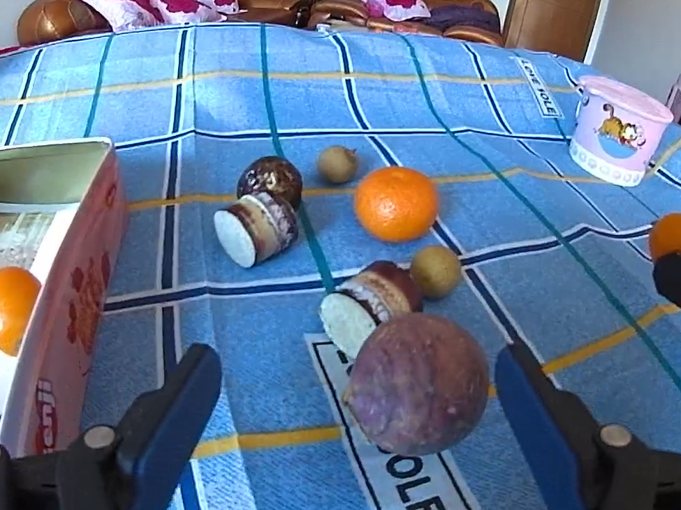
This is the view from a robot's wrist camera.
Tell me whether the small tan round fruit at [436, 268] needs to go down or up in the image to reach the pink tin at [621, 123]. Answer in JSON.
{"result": "up"}
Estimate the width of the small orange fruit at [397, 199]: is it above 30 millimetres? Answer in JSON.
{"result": true}
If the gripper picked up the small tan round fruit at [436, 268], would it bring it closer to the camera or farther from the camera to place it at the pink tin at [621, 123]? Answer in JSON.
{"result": "farther"}
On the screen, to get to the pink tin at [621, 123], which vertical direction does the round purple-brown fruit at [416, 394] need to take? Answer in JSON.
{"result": "up"}
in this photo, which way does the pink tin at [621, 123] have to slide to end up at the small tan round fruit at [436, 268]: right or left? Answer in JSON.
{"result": "left"}
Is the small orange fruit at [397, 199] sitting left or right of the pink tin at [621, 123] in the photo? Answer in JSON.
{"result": "left"}
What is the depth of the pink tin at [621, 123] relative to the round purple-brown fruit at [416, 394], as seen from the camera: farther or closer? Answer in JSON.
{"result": "farther"}
